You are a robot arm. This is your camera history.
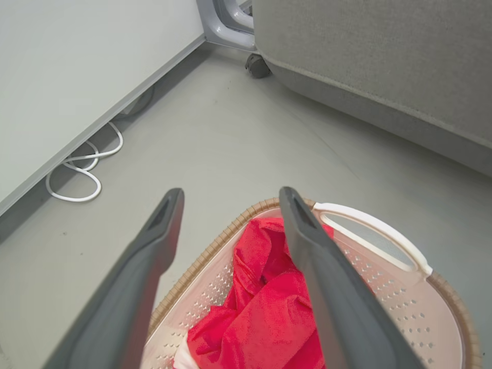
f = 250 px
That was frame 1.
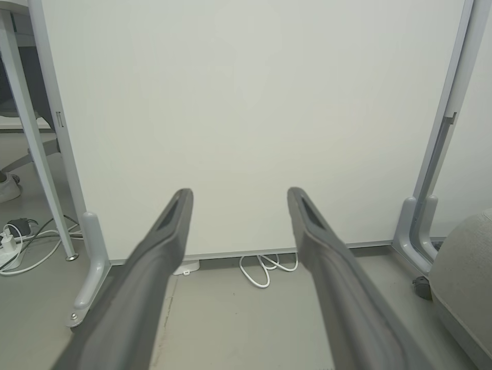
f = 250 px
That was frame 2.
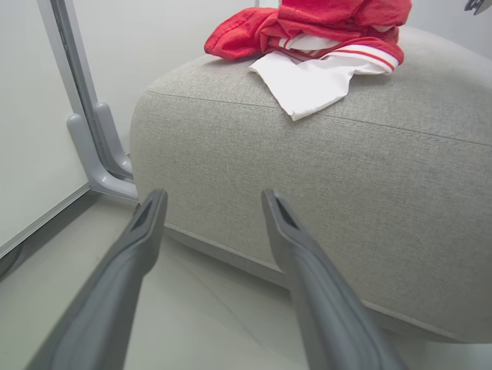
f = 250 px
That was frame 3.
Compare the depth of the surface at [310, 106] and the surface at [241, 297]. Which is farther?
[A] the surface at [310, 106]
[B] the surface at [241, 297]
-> B
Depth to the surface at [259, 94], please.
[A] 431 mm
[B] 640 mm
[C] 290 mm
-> C
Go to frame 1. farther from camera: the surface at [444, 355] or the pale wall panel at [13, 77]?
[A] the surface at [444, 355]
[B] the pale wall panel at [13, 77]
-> B
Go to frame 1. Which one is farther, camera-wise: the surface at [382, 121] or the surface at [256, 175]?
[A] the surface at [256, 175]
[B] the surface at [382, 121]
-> A
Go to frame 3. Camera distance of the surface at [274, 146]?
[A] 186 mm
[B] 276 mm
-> B
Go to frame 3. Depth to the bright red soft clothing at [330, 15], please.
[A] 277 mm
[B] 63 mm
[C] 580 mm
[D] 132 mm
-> A
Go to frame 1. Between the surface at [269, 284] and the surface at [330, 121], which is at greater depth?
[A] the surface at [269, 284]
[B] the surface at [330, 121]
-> B
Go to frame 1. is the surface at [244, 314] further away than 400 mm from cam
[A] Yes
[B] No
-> B
